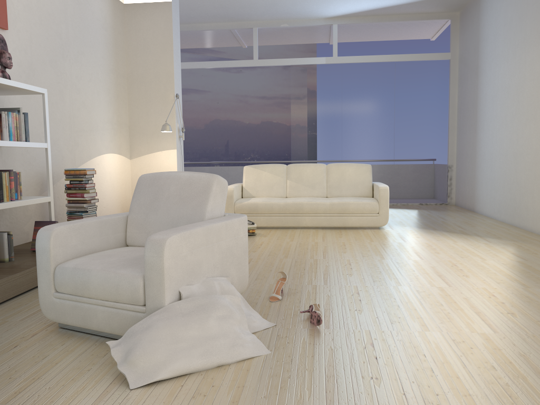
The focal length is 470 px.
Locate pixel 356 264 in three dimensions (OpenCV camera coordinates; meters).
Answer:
(0.76, 0.54, 4.10)

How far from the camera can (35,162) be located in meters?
4.63

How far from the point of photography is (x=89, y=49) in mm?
5728

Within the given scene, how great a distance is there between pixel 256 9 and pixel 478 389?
25.4ft

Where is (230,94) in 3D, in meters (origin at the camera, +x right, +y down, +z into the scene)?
(-1.21, -3.33, 14.42)

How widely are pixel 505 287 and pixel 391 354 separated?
1564 mm

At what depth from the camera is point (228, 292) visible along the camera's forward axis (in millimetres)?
2610

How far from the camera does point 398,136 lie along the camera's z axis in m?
9.01

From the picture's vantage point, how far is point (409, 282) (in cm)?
348

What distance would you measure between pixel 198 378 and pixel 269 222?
426 centimetres

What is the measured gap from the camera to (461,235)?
5.53m

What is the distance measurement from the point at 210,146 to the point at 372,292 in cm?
1145

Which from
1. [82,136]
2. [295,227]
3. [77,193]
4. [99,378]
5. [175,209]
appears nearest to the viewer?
[99,378]

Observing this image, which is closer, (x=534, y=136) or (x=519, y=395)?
(x=519, y=395)

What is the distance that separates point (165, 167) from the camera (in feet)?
22.6

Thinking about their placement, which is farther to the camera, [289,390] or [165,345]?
[165,345]

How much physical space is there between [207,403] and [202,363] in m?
0.29

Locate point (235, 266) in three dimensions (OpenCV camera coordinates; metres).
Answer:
(-0.21, 0.39, 2.83)

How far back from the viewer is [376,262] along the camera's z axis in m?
4.15

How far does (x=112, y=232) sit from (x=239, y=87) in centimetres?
1220

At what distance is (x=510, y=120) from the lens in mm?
6317

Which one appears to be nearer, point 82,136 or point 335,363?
point 335,363

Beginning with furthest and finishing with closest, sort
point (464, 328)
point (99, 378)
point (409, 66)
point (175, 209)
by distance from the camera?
point (409, 66) → point (175, 209) → point (464, 328) → point (99, 378)
